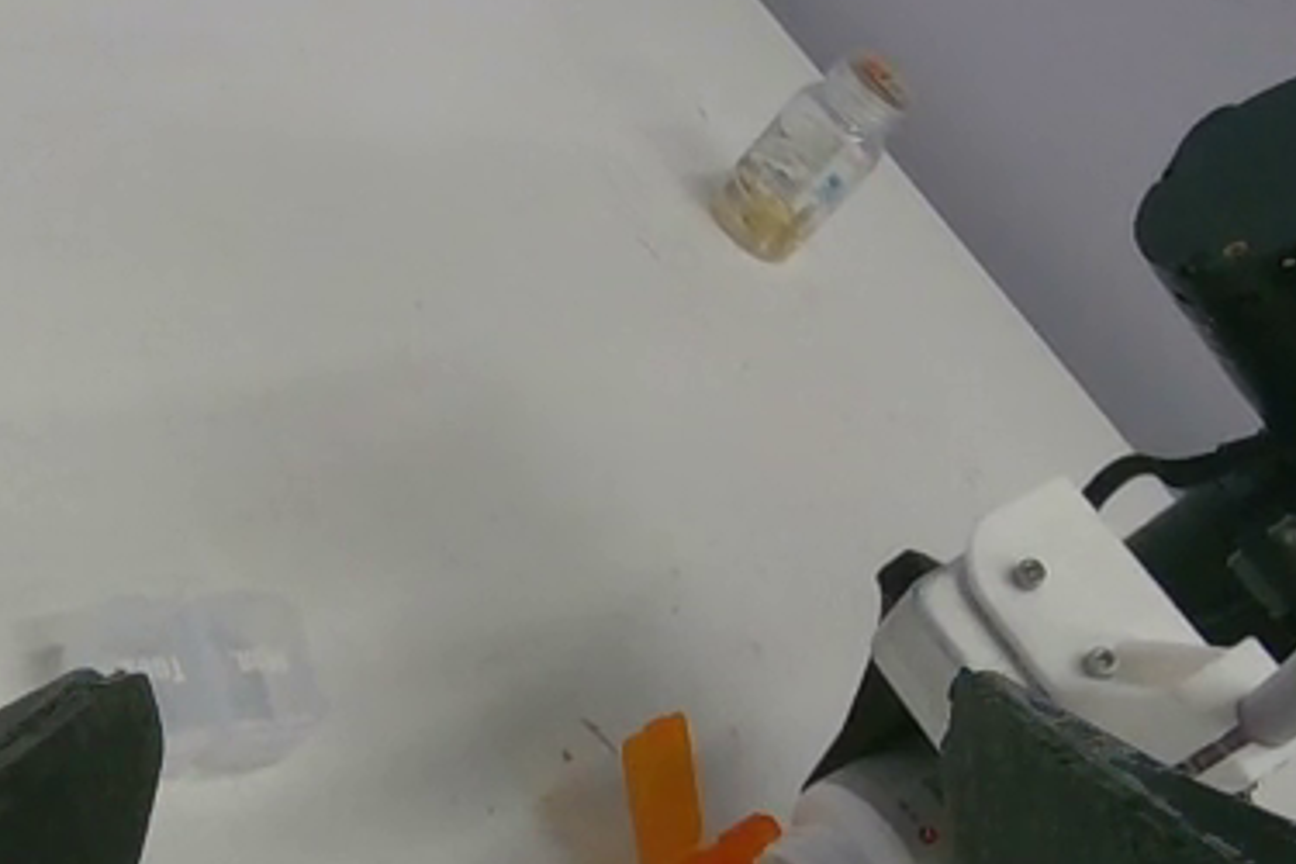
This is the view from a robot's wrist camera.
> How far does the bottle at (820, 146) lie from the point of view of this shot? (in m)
Looks like 0.614 m.
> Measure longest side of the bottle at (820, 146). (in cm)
Probably 10.2 cm.
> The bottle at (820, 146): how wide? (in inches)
Maybe 1.9 in.
